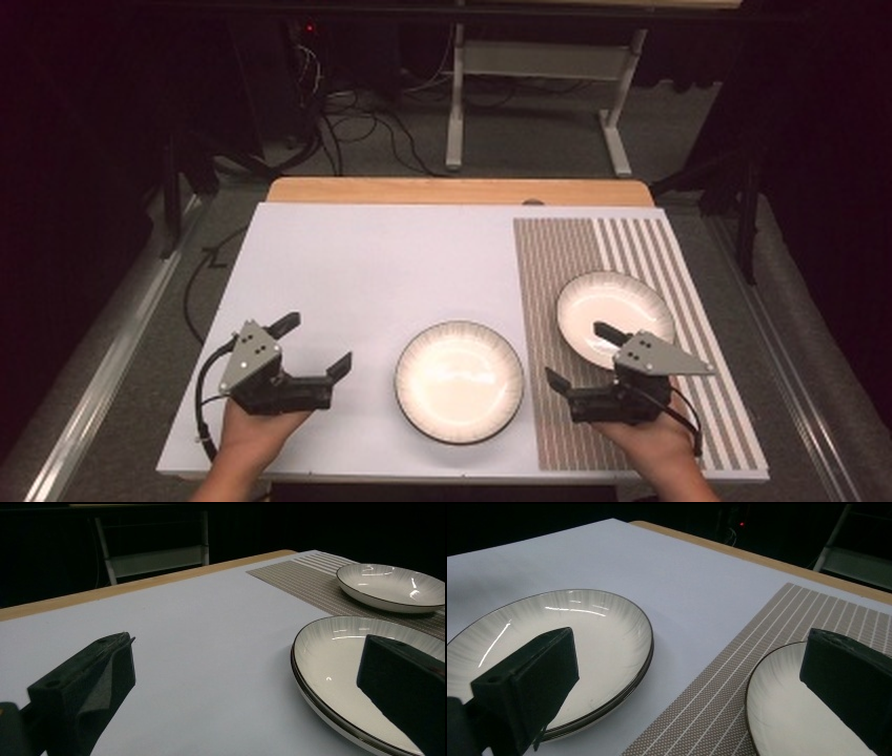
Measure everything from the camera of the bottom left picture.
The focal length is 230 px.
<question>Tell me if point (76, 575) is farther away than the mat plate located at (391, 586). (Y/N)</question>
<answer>Y</answer>
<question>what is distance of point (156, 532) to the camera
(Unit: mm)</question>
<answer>Maybe 1627 millimeters.</answer>
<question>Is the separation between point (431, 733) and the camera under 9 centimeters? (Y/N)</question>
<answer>Y</answer>
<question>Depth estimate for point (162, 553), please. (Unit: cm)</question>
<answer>Estimated at 172 centimeters.</answer>
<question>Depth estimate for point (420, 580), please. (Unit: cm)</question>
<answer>The depth is 44 centimeters.</answer>
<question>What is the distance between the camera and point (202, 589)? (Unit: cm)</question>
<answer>Close to 44 centimeters.</answer>
